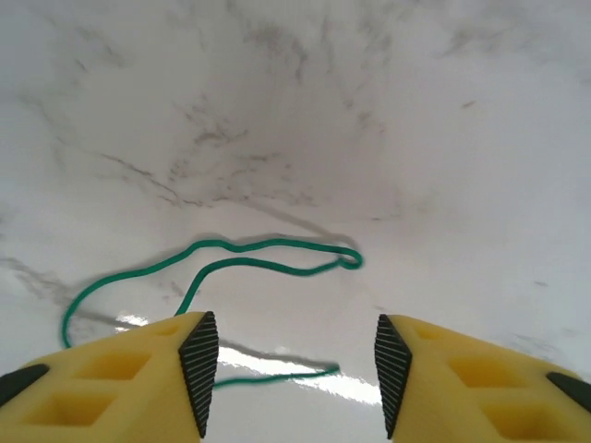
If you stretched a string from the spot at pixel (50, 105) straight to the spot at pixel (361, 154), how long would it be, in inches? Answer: Approximately 4.6 in.
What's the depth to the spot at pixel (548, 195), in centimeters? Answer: Approximately 15.2 cm.
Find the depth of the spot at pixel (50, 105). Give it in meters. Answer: Approximately 0.128 m.
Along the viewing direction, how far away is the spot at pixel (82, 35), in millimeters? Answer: Approximately 126 mm.
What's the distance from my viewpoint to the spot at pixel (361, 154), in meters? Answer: Approximately 0.142 m.
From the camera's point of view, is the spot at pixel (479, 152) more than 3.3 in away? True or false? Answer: True.
